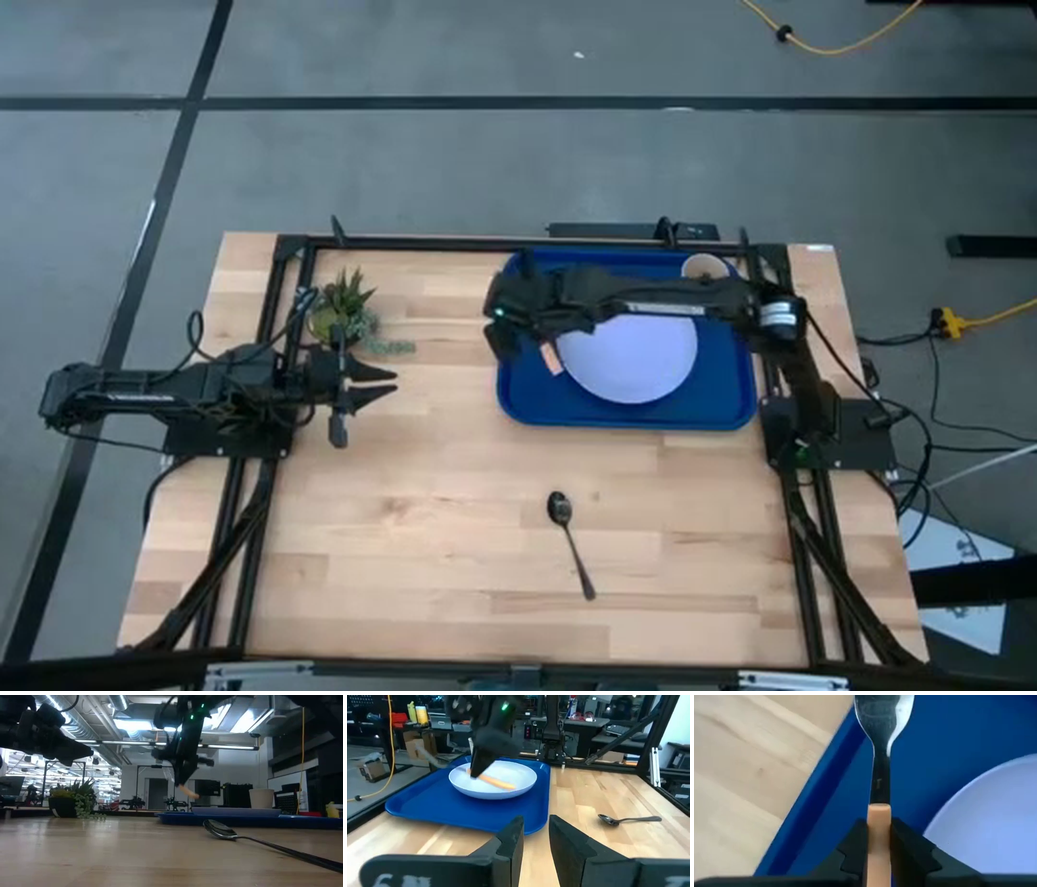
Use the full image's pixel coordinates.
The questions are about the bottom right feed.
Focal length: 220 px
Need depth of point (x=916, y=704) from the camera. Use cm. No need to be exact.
It's roughly 23 centimeters from the lens.
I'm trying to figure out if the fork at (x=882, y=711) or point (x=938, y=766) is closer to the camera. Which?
the fork at (x=882, y=711)
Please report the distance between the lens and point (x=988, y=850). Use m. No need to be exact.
Roughly 0.21 meters.
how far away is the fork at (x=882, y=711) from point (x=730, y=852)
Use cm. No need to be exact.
Looks like 20 centimeters.
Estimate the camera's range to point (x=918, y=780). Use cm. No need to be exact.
It's 22 centimeters away.
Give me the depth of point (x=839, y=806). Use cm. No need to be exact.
Approximately 22 centimeters.
